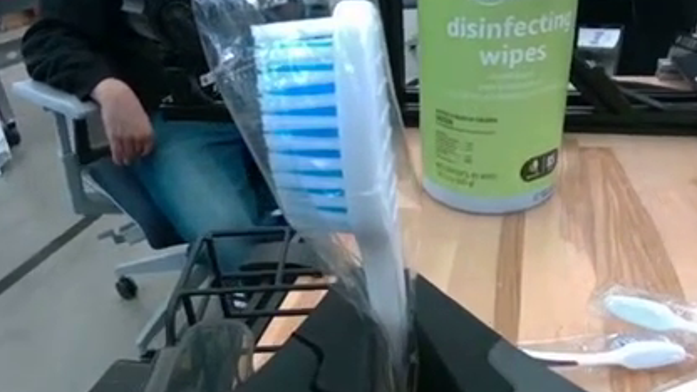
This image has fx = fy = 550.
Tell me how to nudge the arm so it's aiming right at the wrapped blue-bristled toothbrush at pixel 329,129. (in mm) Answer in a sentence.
The move is 10 millimetres left and 38 millimetres up.
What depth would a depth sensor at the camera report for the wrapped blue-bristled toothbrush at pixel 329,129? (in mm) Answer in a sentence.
The wrapped blue-bristled toothbrush at pixel 329,129 sits about 75 millimetres away.
